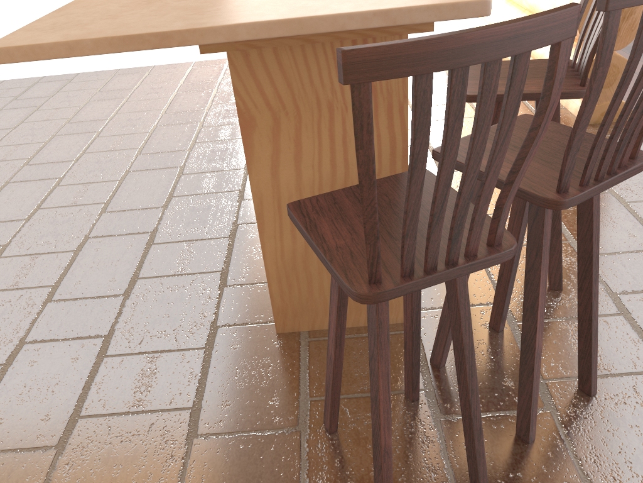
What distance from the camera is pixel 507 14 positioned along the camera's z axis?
4851 millimetres

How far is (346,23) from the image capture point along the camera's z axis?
1.28 meters

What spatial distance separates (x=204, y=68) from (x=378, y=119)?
14.5 feet

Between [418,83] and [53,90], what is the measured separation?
5645 millimetres

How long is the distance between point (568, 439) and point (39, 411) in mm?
1810

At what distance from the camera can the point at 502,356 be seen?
2.04 metres

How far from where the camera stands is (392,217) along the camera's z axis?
1.27 meters

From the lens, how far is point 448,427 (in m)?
1.80

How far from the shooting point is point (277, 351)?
2163 millimetres

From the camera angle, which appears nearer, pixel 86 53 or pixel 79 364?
pixel 86 53

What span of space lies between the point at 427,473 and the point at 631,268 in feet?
4.51

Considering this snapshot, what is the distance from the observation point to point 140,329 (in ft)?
7.69

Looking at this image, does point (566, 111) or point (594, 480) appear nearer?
point (594, 480)

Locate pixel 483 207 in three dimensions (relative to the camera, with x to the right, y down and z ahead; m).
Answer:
(0.30, -0.06, 1.05)

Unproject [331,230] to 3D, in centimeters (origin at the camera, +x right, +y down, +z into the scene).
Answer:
(2, -2, 125)

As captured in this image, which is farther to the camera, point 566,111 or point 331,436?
point 566,111

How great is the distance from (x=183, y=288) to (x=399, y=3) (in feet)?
5.54

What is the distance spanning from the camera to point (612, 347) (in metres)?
2.03

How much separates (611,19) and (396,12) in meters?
0.45

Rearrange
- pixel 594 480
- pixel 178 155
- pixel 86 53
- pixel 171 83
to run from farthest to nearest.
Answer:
pixel 171 83
pixel 178 155
pixel 594 480
pixel 86 53

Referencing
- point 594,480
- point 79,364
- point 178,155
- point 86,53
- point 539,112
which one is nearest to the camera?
point 539,112

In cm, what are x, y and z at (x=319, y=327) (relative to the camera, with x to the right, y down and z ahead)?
(-1, 35, 224)

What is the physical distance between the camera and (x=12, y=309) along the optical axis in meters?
2.54
